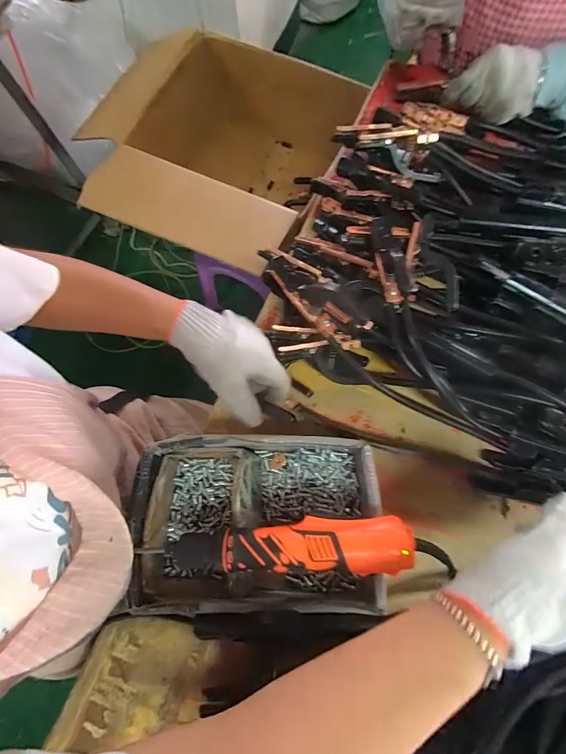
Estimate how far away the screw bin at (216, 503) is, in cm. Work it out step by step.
Endpoints: (127, 513), (381, 511)
Real span ≈ 27.7 cm
Span in the image = √((381 − 127)² + (513 − 511)²) = 254 px
Focal length ≈ 340 px
Depth = focal length × real span ÷ span in the image = 340 × 27.7 ÷ 254 = 37.1 cm
